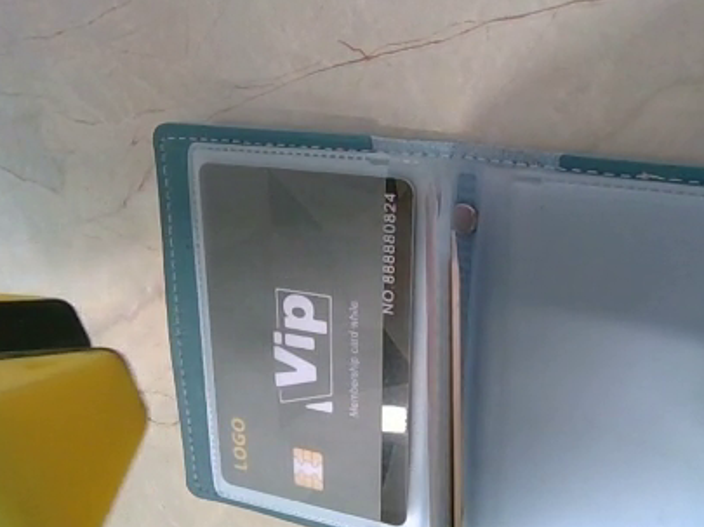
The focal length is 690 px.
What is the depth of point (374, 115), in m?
0.15
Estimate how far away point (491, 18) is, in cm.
13.2
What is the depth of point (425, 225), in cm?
14.5
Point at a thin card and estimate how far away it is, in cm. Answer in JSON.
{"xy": [308, 260], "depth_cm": 15.8}
